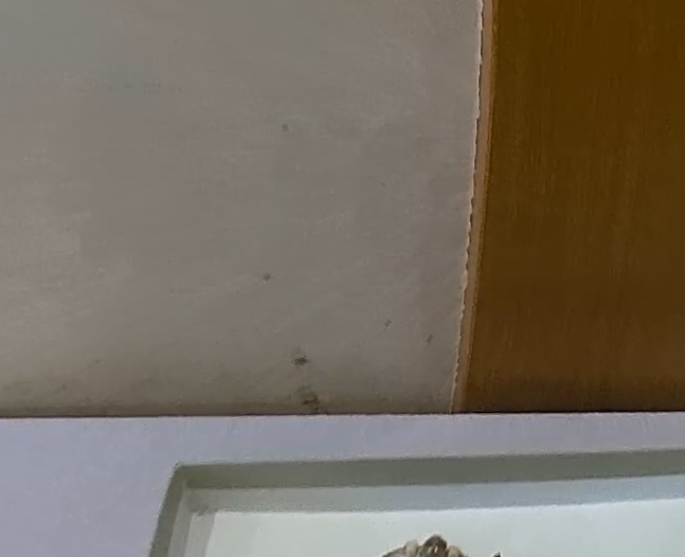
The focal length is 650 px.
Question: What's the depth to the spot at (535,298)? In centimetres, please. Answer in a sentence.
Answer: From the lens, the spot at (535,298) is about 30.5 centimetres away.

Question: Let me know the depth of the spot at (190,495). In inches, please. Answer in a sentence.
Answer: The spot at (190,495) appears at a camera distance of 10.2 inches.

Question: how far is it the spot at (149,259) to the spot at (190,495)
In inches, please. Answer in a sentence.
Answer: As the crow flies, the spot at (149,259) to the spot at (190,495) is 4.7 inches.

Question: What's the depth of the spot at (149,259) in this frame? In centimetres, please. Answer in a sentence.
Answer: Along the camera's viewing axis, the spot at (149,259) is 31.3 centimetres out.

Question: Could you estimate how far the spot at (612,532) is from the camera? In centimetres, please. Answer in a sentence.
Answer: The estimated depth of the spot at (612,532) from the camera is 24.9 centimetres.

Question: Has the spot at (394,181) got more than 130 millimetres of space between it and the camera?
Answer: Yes.

